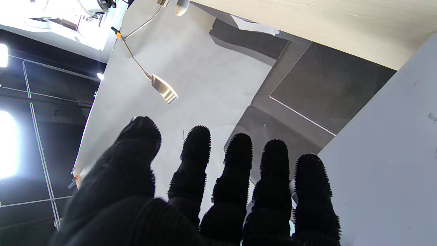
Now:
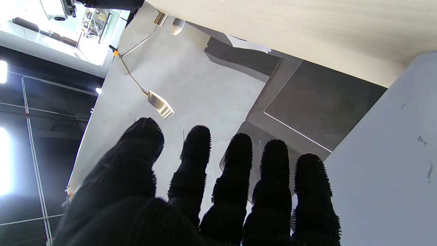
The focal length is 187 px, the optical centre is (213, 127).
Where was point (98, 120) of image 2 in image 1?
[101, 105]
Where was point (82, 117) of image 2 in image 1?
[84, 102]
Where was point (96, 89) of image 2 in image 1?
[98, 74]
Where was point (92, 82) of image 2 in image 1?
[94, 67]
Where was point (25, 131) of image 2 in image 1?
[28, 115]
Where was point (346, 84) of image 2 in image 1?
[354, 68]
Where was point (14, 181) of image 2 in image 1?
[19, 164]
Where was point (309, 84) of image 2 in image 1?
[317, 67]
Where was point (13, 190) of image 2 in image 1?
[18, 173]
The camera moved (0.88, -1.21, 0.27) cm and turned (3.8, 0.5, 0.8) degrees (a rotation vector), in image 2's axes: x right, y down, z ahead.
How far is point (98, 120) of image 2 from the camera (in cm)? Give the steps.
Match in image 1: (101, 105)
Lens distortion: small
With the camera's turn undone = (101, 105) rotated by (-3.8, -0.5, -0.8) degrees = (99, 119)
Shift in x = 99 - 98 = 1 px, too small to triangulate
Depth ≈ 101.9 cm
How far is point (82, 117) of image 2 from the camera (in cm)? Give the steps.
Match in image 1: (84, 102)
Lens distortion: small
With the camera's turn undone = (84, 102) rotated by (-3.8, -0.5, -0.8) degrees = (82, 116)
Shift in y = 116 - 117 = -1 px, too small to triangulate
Depth ≈ 427.1 cm
